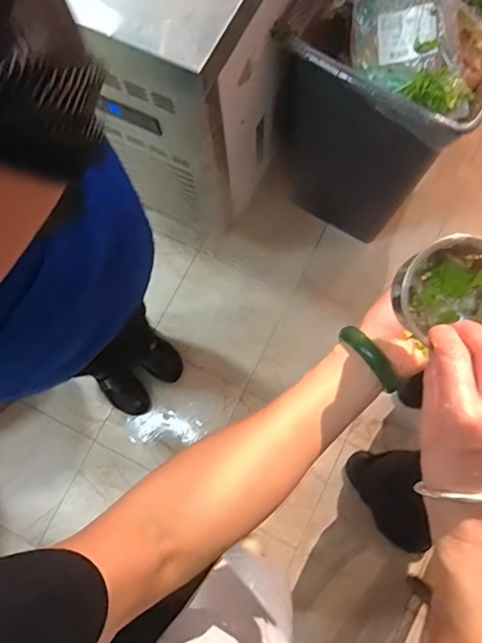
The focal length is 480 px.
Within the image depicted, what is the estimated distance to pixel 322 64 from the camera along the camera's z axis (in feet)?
2.74

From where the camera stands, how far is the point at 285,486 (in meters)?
0.35

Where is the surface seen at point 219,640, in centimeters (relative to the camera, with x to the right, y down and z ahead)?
(-1.9, 28.6, 43.1)

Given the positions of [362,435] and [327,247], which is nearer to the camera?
[362,435]

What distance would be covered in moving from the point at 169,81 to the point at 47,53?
575 mm

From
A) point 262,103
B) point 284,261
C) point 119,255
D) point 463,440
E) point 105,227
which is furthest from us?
point 284,261

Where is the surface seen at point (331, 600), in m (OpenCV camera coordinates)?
(0.224, 0.687, 1.181)

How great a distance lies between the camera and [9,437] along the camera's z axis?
1334 mm

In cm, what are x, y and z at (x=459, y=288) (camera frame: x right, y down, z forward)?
(15.7, -2.4, 34.7)

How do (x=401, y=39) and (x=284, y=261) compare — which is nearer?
(x=401, y=39)

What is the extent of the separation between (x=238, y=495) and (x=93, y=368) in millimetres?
1012

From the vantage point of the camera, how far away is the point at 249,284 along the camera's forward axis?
136.7 cm

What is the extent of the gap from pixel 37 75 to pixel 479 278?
0.29 metres

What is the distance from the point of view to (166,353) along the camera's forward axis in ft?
4.26

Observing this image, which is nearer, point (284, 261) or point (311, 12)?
point (311, 12)

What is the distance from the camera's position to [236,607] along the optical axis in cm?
52.7

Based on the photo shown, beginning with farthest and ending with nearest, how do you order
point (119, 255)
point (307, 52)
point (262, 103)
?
point (262, 103), point (307, 52), point (119, 255)

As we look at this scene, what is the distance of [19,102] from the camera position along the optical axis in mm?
244

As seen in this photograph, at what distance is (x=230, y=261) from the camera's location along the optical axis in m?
1.39

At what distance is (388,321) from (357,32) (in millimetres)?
716

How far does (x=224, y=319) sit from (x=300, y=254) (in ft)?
0.96

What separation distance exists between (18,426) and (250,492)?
3.897 ft

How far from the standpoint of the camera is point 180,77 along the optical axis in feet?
2.48
